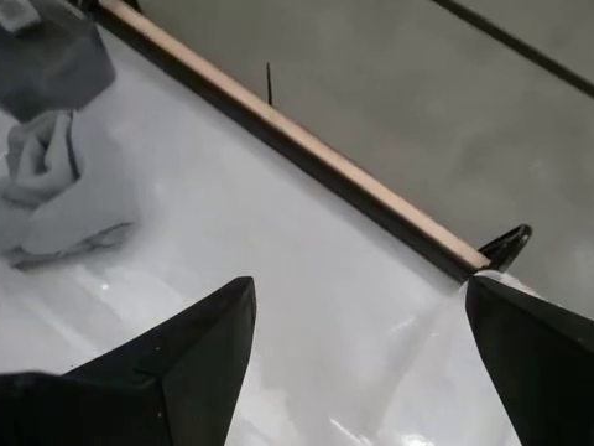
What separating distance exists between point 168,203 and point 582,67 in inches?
69.81

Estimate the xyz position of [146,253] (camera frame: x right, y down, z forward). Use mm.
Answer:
(-160, 33, 445)

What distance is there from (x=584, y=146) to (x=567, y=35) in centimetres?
51.6

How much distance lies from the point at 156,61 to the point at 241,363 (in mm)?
509

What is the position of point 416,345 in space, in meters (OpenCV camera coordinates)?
(0.124, 0.127, 0.409)

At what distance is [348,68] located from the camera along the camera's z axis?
1.529 m

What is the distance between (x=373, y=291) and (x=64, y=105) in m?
0.409

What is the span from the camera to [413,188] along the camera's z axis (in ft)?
4.518

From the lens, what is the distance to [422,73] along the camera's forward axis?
4.980ft

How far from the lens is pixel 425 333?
0.412m

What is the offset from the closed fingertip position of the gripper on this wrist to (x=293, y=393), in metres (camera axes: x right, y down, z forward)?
(-0.021, 0.149, 0.289)

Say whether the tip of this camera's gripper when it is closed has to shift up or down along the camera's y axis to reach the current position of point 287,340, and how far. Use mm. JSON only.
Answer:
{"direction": "down", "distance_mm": 101}

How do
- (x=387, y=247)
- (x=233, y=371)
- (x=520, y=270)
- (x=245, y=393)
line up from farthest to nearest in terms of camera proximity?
(x=520, y=270) → (x=387, y=247) → (x=245, y=393) → (x=233, y=371)

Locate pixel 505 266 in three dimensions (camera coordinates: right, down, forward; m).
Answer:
(0.210, 0.044, 0.390)

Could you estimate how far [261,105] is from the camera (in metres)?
0.491

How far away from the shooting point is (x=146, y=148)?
484 millimetres

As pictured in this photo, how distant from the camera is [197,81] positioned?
1.647 ft

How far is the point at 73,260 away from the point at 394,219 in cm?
34.7

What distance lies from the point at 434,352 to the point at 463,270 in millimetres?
92

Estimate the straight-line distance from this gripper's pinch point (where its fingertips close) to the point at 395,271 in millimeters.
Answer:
340

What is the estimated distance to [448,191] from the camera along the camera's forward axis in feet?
4.497

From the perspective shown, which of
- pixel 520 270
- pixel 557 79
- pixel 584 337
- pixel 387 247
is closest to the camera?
pixel 584 337

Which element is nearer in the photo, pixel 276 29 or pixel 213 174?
pixel 213 174

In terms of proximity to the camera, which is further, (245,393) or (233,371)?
(245,393)

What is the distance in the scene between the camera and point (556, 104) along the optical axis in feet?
4.829

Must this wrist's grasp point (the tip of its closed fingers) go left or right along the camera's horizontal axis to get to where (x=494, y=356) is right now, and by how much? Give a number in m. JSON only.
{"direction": "right", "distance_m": 0.026}

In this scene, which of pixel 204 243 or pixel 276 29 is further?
pixel 276 29
